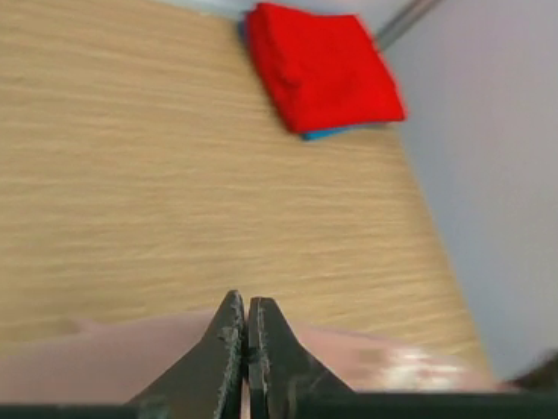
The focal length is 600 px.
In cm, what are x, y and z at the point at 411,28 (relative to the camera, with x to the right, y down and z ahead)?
(22.8, -31.1, 104.2)

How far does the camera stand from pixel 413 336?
79.3cm

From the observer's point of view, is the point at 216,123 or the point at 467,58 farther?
the point at 467,58

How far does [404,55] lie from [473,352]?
0.517 meters

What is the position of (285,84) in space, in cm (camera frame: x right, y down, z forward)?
(0.9, -17.0, 82.4)

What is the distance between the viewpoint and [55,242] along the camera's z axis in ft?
1.808

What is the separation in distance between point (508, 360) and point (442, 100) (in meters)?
0.426

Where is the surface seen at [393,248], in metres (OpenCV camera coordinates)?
(0.163, 0.056, 0.853)

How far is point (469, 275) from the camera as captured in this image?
93.2cm

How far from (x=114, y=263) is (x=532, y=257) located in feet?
2.007

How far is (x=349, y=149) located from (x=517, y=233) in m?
0.280

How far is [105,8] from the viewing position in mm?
730

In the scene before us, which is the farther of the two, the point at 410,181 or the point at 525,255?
the point at 410,181

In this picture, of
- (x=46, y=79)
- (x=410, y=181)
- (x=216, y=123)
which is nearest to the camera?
(x=46, y=79)

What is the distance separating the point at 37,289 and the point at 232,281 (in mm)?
212

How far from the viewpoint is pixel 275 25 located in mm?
831

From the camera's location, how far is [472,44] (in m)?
0.954

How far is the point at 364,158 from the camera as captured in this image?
2.994 ft

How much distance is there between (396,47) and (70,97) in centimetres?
63.0

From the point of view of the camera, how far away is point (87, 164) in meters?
0.611

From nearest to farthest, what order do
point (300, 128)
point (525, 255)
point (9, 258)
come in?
1. point (9, 258)
2. point (300, 128)
3. point (525, 255)

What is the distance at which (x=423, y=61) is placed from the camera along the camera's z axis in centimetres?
102.2

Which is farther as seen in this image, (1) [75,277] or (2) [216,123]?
(2) [216,123]
